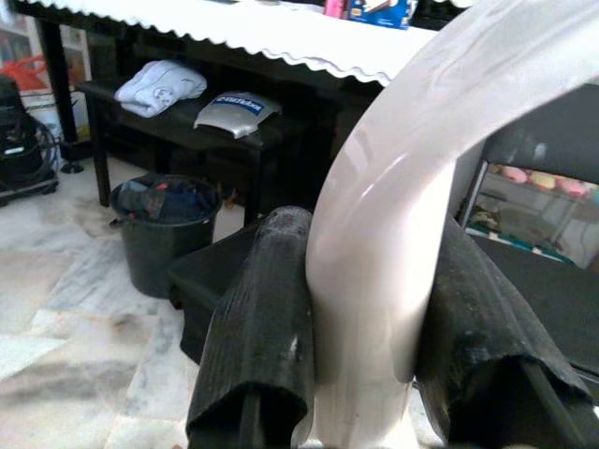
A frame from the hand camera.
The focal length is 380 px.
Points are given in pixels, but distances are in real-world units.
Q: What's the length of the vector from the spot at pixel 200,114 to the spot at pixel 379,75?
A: 45.1 cm
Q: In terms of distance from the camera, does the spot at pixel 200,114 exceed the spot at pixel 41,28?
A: no
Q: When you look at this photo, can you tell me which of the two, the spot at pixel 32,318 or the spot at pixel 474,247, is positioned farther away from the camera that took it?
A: the spot at pixel 32,318
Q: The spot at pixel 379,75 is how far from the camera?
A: 86.4 cm
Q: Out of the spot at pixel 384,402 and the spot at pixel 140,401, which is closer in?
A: the spot at pixel 384,402
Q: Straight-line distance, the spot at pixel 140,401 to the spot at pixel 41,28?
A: 124.0 cm
